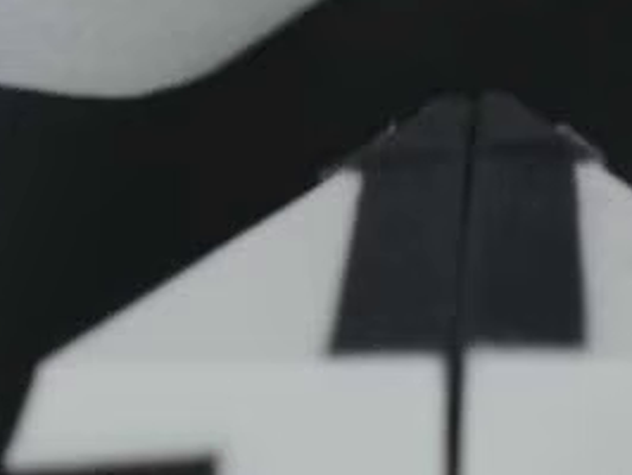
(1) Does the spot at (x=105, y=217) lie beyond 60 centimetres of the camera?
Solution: No
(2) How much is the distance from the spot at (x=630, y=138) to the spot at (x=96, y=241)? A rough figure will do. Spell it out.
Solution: Fifteen centimetres
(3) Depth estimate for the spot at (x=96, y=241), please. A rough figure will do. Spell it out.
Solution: Forty centimetres
